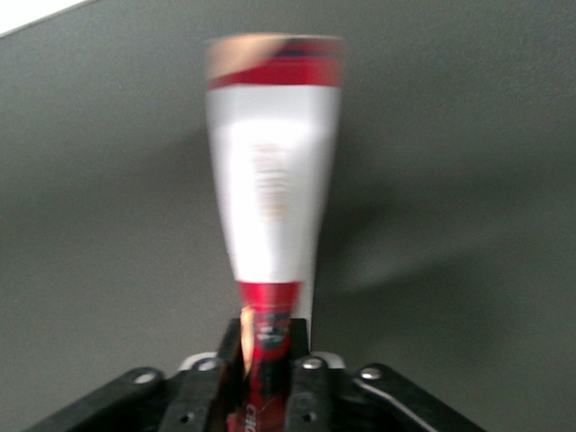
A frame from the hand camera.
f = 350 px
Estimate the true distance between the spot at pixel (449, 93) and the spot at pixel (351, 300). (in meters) 0.130 m
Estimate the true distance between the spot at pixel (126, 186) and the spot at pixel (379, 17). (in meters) 0.178 m
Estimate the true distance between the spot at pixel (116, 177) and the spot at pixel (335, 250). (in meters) 0.140 m
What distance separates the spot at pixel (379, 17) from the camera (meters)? 0.194 m
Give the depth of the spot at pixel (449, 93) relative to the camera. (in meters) 0.194 m
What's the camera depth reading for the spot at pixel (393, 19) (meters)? 0.194 m
